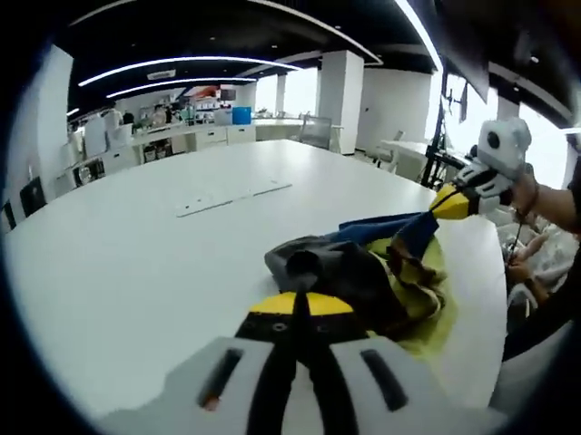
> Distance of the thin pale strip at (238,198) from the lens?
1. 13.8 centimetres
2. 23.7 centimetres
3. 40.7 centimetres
3
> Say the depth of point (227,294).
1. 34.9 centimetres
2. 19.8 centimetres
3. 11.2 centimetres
2
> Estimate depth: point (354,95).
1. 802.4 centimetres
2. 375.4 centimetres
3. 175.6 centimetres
2
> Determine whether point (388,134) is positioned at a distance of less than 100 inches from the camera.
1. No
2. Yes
1
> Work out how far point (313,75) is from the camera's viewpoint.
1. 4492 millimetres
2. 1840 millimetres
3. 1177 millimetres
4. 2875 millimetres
1
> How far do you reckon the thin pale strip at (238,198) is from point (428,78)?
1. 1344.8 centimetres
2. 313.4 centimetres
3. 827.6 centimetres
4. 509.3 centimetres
4
